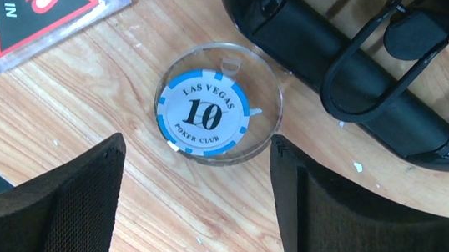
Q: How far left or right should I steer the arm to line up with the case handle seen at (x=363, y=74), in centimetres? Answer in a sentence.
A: Lining my fingers up with the case handle seen at (x=363, y=74) takes a sideways move of 6.3 cm right.
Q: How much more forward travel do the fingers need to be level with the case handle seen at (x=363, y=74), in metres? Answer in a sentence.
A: The case handle seen at (x=363, y=74) lies ahead of the gripper tips, along the gripper axis, by 0.013 m.
